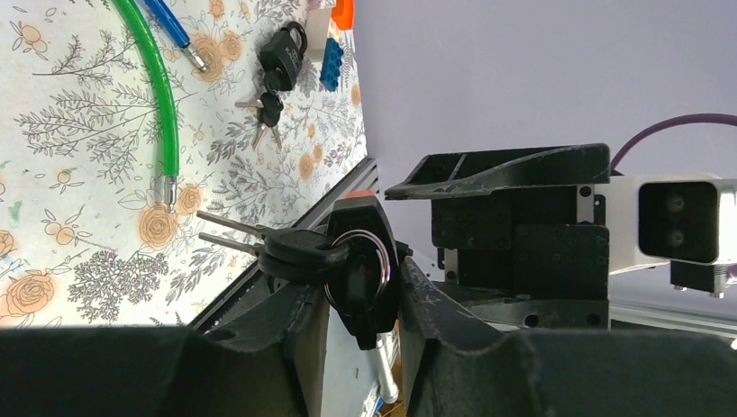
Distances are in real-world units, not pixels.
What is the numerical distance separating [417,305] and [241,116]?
40.1 cm

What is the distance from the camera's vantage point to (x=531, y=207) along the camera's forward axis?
233 mm

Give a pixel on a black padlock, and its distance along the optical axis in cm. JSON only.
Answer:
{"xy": [283, 49], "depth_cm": 46.3}

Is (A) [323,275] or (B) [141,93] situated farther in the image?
(B) [141,93]

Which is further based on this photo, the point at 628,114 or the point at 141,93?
the point at 628,114

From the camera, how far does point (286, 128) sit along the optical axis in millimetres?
522

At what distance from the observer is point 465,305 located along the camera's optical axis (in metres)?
0.195

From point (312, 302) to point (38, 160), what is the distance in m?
0.269

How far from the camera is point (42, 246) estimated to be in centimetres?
26.3

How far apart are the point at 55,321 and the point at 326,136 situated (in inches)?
17.11

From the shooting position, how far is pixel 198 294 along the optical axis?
1.302 feet

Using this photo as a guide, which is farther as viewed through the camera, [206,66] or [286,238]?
[206,66]

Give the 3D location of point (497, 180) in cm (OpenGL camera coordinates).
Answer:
(6.5, 1.4, -19.6)

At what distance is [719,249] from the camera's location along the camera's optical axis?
18.4 centimetres

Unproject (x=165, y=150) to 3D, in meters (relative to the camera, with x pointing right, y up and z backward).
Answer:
(-0.180, 0.051, -0.340)

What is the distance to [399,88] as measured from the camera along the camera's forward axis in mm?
743

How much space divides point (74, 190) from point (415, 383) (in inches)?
12.05

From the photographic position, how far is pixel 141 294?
0.335 meters

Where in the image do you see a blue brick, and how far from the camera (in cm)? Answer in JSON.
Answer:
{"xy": [332, 69], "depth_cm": 52.7}
